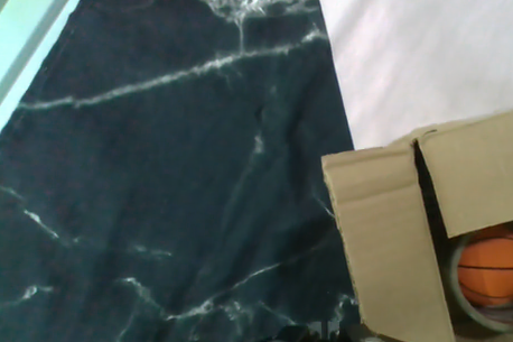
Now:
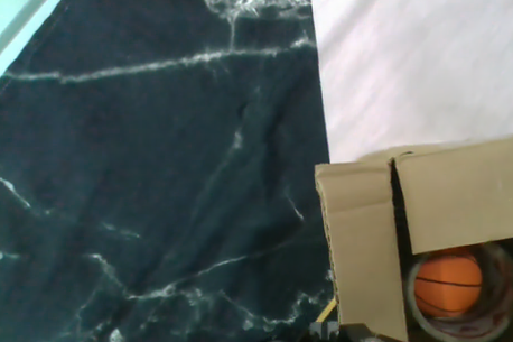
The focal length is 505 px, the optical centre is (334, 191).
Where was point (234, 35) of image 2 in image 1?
[243, 37]
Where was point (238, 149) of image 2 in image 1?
[260, 154]
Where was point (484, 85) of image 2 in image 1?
[508, 56]
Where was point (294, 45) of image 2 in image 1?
[305, 39]
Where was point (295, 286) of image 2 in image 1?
[334, 288]
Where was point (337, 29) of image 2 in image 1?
[348, 17]
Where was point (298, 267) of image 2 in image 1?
[336, 268]
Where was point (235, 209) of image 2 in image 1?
[264, 215]
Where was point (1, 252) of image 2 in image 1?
[35, 286]
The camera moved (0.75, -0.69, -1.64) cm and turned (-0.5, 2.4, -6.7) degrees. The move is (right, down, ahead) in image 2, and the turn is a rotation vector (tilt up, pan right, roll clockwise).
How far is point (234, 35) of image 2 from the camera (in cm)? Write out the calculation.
Same point in image 1: (243, 37)
Lens distortion: small
Corrected for the turn = (243, 37) rotated by (0.5, -2.4, 6.7) degrees = (240, 20)
Disparity in y = 20 - 35 = -15 px
Pixels from centre = 20 - 191 = -171 px
Depth = (focal length × move down - pixels from centre × move ahead) / disparity = (505 × (-0.69) - (-171) × (-1.64)) / (-15) = (-348.45 - 280.44) / (-15) = -628.89 / (-15) = 41.9 cm
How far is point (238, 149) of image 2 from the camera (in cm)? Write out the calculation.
Same point in image 1: (260, 154)
Lens distortion: small
Corrected for the turn = (260, 154) rotated by (0.5, -2.4, 6.7) degrees = (243, 140)
Disparity in y = 140 - 149 = -9 px, too small to triangulate
Depth ≈ 42.6 cm
